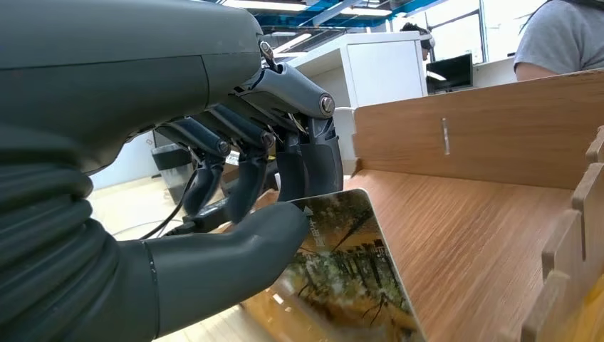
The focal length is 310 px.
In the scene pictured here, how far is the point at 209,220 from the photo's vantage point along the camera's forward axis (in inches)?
18.32
